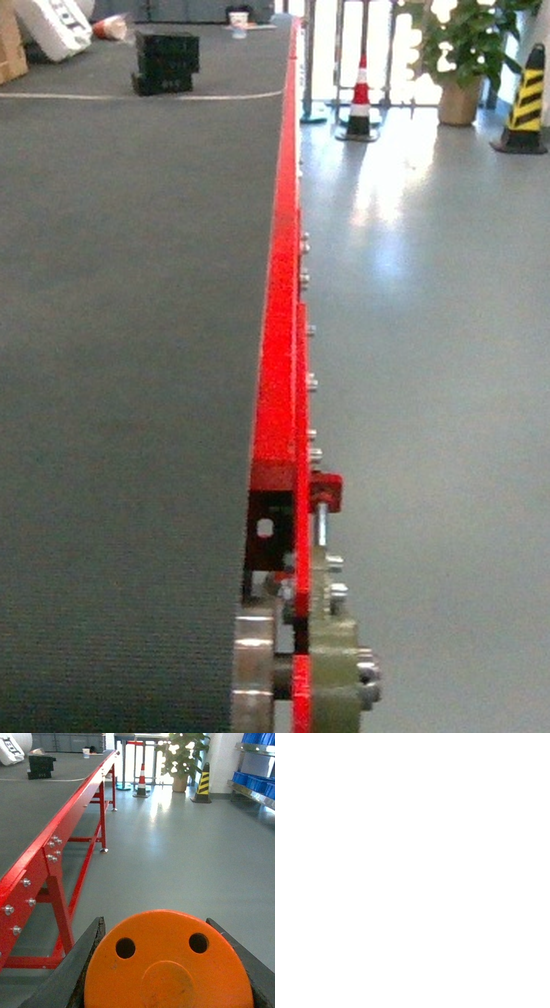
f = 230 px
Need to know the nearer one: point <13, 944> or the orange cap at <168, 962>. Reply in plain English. The orange cap at <168, 962> is closer to the camera.
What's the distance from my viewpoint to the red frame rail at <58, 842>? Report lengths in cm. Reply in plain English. Somewhere near 75.7cm.
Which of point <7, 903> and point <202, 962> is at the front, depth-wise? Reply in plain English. Point <202, 962>, by the look of it.
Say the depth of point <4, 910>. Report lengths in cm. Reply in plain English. Depth: 41.2cm.
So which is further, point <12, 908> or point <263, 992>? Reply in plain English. Point <12, 908>, it's more distant.
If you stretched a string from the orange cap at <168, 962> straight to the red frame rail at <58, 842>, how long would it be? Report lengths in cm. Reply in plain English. Around 75.3cm, point to point.
